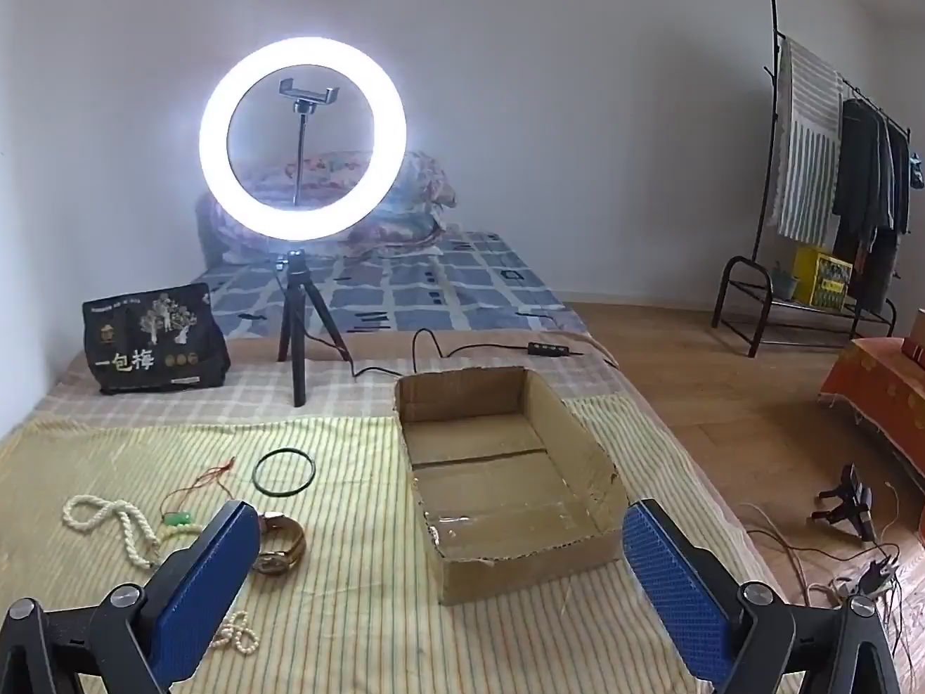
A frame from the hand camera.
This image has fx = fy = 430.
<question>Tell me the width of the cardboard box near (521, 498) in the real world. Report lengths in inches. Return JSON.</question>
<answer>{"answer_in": 7}</answer>
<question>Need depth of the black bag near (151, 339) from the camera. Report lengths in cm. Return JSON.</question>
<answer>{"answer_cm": 53}</answer>
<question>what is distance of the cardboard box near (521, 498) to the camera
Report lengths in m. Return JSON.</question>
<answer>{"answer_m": 0.41}</answer>
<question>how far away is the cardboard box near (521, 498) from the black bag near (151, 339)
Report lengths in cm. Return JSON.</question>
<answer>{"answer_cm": 55}</answer>
